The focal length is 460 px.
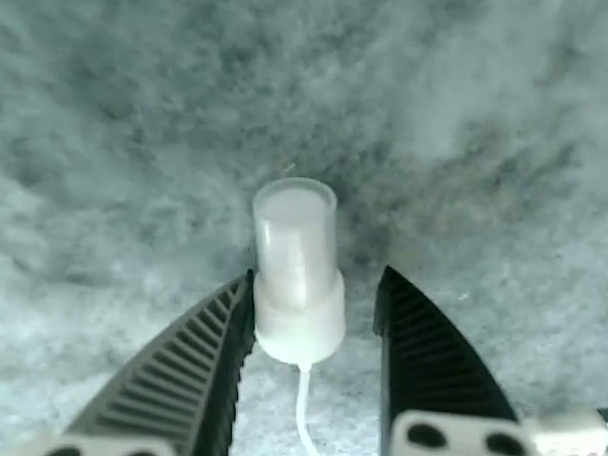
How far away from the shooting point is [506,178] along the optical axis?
12.1cm

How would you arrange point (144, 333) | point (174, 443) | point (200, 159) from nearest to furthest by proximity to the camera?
1. point (174, 443)
2. point (200, 159)
3. point (144, 333)

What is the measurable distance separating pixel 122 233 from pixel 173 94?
0.129ft

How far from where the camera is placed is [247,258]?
0.126m

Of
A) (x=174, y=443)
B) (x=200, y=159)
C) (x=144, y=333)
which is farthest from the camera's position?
(x=144, y=333)

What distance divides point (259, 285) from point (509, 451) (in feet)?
0.221

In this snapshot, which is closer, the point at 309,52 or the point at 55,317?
the point at 309,52

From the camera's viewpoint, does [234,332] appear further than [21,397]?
No

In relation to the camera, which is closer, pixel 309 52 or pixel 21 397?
pixel 309 52

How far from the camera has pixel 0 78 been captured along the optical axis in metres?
0.088

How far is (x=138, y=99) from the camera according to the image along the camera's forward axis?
0.313ft

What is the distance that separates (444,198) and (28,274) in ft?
0.360

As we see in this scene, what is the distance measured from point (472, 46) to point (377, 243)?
0.055 meters

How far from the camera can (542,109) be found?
4.30 inches

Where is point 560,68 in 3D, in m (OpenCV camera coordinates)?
(0.057, -0.035, 0.103)

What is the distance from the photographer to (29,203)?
0.105m

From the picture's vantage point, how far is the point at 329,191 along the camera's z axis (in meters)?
0.114

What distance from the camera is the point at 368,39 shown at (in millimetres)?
95

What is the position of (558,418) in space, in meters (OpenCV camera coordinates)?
(0.109, 0.082, 0.196)

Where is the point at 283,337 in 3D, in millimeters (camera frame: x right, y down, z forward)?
(-5, 29, 120)

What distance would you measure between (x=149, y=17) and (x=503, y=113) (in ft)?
0.262

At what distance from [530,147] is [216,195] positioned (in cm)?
7.9

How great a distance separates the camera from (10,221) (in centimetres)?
10.7
